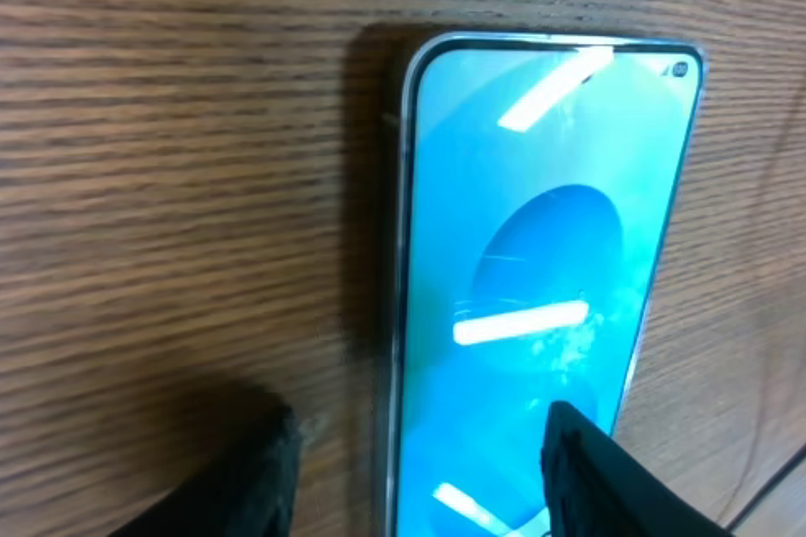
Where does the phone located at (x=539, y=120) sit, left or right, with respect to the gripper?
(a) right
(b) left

a

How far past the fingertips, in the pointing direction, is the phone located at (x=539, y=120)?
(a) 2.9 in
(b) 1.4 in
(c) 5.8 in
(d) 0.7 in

d

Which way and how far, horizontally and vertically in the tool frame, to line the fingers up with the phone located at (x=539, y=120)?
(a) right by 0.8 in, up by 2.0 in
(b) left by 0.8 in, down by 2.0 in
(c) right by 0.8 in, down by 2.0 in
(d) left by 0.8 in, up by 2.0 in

a

